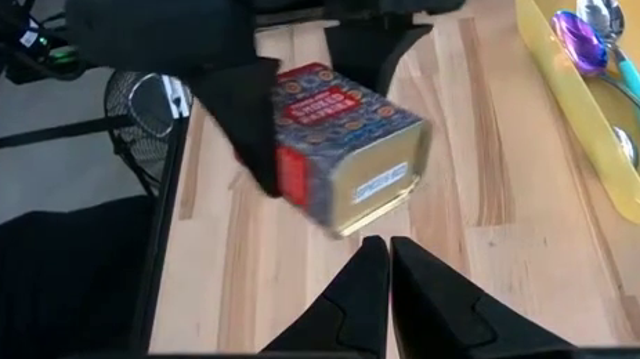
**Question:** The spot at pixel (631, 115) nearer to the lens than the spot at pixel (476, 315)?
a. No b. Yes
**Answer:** a

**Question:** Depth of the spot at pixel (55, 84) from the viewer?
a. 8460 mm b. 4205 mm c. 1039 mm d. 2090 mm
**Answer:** d

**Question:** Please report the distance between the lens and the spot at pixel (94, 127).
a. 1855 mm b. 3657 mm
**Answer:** a

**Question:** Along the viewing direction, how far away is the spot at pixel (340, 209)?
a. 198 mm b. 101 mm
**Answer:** a

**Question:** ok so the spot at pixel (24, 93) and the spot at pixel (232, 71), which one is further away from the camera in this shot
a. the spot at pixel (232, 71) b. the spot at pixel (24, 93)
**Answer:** b

